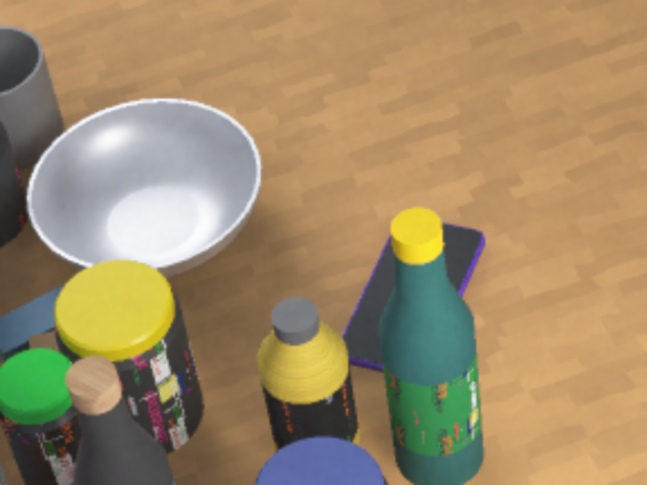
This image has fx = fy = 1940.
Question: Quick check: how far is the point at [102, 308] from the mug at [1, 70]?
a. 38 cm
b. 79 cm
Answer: a

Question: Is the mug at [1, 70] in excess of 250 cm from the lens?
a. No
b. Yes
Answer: a

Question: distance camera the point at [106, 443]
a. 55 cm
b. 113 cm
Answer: b

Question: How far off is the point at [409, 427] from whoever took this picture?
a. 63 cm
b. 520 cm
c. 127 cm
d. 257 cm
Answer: c

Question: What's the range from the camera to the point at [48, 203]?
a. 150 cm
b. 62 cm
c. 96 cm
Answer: a

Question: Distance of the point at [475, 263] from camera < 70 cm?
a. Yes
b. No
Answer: b

